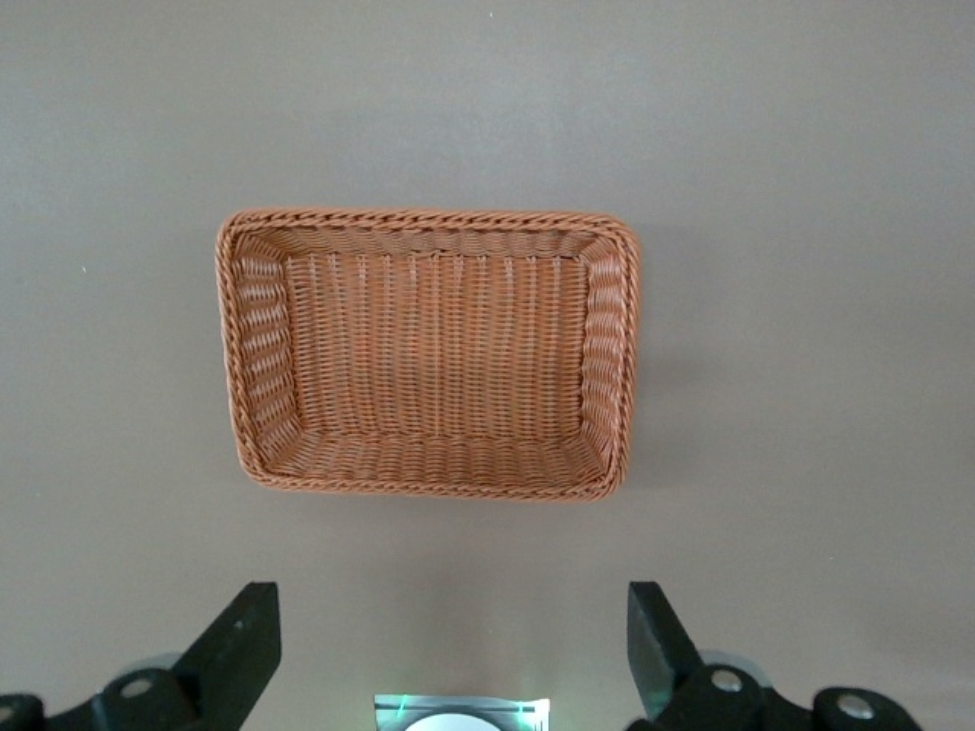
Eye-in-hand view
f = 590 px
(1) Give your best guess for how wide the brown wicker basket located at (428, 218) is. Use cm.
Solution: I'd estimate 24.4 cm.
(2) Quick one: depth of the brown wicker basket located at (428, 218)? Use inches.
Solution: Looks like 18.5 in.
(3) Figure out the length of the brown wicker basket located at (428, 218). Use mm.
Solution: Around 345 mm, longest side.
